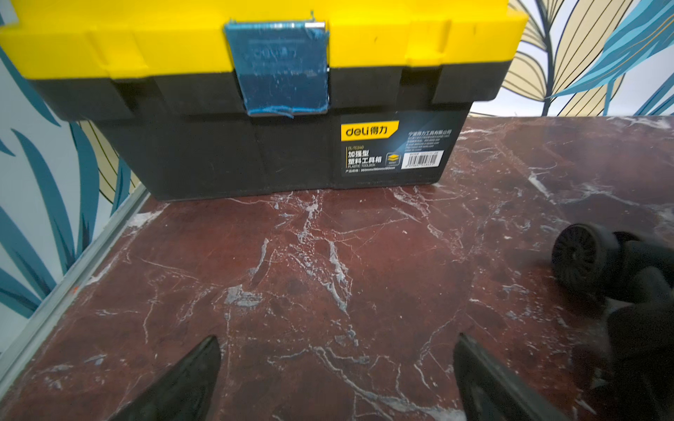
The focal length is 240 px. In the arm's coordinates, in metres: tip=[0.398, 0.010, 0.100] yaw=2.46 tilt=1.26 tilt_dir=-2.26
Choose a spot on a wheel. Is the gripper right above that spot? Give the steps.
Wheel: pixel (586, 250)
Where the gripper would land: (334, 390)
Offset right in the picture ~ 0.193 m
Offset up in the picture ~ 0.074 m
Picture right, in the arm's axes = (cos(yaw), sin(yaw)) = (cos(2.46), sin(2.46)) = (-0.777, 0.630)
Picture up, in the arm's axes = (-sin(yaw), cos(yaw)) = (-0.630, -0.777)
Move = offset right * picture right + offset up * picture up = 0.193 * (-0.777, 0.630) + 0.074 * (-0.630, -0.777) = (-0.197, 0.064) m
New position = tip + move = (0.398, 0.010) + (-0.197, 0.064) = (0.201, 0.074) m
Length of the move = sqrt((-0.197)**2 + 0.064**2) = 0.207 m
Lined up (within 0.02 m)? 0.207 >= 0.02, so no
